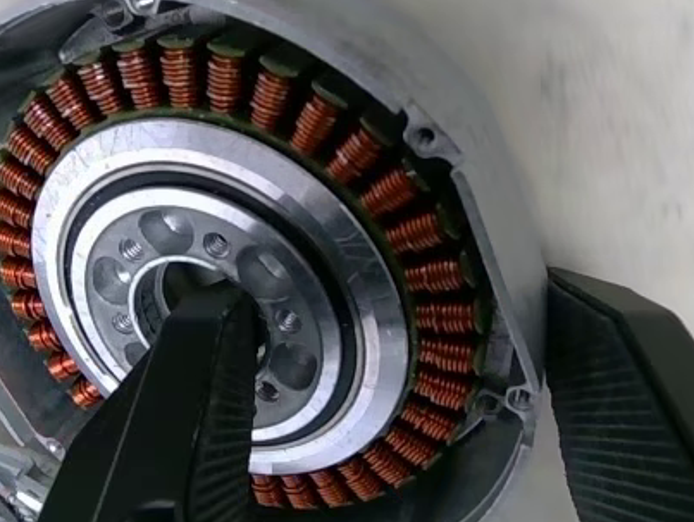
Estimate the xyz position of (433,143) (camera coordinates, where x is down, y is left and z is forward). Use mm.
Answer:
(-14, -10, 80)

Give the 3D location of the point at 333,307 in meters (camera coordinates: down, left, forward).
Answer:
(0.006, 0.002, 0.091)

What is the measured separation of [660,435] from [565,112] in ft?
0.138

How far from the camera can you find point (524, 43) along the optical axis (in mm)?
87

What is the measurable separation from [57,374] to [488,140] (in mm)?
83

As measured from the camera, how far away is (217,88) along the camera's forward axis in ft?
0.281

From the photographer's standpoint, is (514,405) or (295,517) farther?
(295,517)

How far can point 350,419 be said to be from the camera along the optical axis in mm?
101

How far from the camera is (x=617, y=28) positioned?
3.32 inches

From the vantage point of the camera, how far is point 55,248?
103 mm

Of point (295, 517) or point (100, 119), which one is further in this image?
point (295, 517)

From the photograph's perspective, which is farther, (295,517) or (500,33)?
(295,517)

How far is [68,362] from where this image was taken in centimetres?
11.6

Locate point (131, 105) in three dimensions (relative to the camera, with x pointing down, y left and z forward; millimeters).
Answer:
(-21, 30, 92)

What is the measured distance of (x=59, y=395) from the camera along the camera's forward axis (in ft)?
0.413

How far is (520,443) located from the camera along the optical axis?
0.096 metres

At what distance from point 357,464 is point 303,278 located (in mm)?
35

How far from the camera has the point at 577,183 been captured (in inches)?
3.66

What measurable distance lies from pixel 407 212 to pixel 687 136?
37mm

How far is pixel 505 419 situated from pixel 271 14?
0.064m
